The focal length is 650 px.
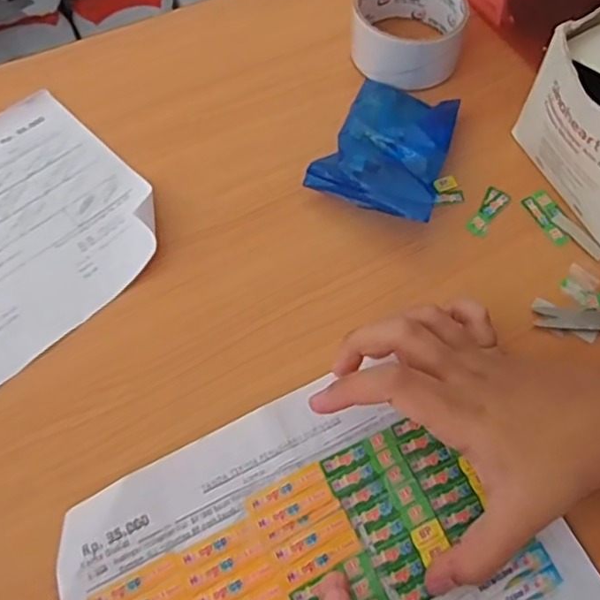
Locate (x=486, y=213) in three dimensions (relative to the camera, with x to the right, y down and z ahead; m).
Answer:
(0.119, -0.056, 0.397)

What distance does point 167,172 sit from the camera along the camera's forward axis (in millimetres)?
417

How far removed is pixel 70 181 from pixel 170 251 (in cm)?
8.7

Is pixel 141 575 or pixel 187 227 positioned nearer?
pixel 141 575

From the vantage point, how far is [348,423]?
13.45 inches

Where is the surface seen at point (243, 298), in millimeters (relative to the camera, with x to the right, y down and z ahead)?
(-32, -3, 394)

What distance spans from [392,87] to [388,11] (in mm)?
81

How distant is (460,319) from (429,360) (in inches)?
1.79

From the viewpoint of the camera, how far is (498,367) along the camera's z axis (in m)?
0.32

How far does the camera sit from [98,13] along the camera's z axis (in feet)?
4.30

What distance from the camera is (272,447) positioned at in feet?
1.10

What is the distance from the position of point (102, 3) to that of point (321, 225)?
113.0cm

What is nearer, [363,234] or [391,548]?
[391,548]

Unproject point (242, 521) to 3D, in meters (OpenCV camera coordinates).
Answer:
(-0.025, 0.103, 0.326)

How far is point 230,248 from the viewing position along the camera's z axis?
39.9cm

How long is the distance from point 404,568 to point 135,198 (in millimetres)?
261

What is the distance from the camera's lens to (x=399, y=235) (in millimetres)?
399

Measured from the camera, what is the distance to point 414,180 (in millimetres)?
374

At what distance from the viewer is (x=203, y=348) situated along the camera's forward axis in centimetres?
38.5

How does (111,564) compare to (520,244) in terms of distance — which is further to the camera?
(520,244)

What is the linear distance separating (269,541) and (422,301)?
156 mm
